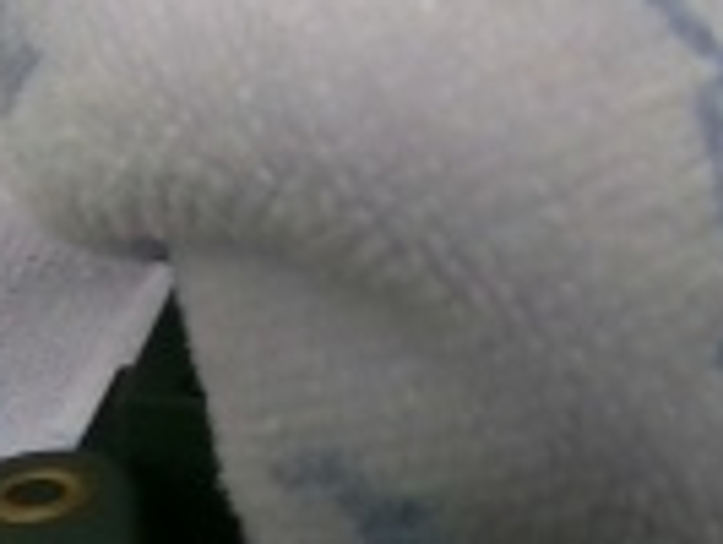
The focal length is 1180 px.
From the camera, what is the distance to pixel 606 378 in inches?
2.40

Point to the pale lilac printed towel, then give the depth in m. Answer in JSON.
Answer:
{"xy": [557, 95], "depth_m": 0.060}

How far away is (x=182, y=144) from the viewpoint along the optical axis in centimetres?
6.5

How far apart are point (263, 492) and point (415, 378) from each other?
1.3 centimetres

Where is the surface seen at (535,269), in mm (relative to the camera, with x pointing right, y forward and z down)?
(9, 61, 0)

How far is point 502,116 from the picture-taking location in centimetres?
6.0

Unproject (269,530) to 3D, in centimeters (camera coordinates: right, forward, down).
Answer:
(-0.5, 7.0, 1.5)

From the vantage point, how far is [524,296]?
6.1cm

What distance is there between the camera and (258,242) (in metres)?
0.066

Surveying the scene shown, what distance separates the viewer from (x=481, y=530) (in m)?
0.066

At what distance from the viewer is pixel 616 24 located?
0.060m

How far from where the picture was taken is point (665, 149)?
0.060m
